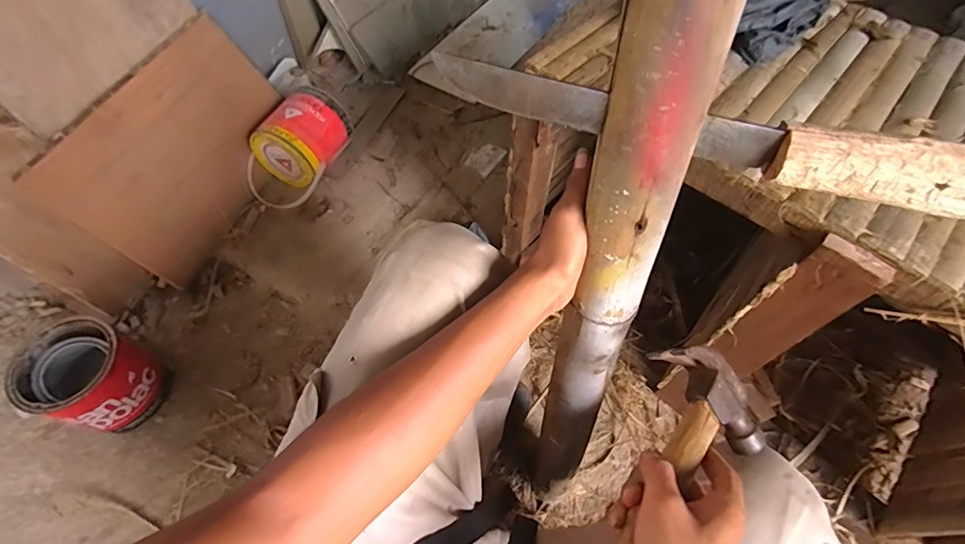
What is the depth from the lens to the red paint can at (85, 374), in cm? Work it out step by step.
Edges: (4, 377), (168, 376)
Real span parallel to the image plane ≈ 26.5 cm
Span in the image = √((168 - 4)² + (377 - 376)²) = 164 px
Focal length ≈ 470 px
Depth = focal length × real span / span in the image = 470 × 26.5 / 164 = 75.9 cm
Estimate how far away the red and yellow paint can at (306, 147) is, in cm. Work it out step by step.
Edges: (329, 95), (255, 199)
Real span parallel to the image plane ≈ 27.1 cm
Span in the image = √((329 - 255)² + (199 - 95)²) = 128 px
Depth = focal length × real span / span in the image = 470 × 27.1 / 128 = 99.5 cm
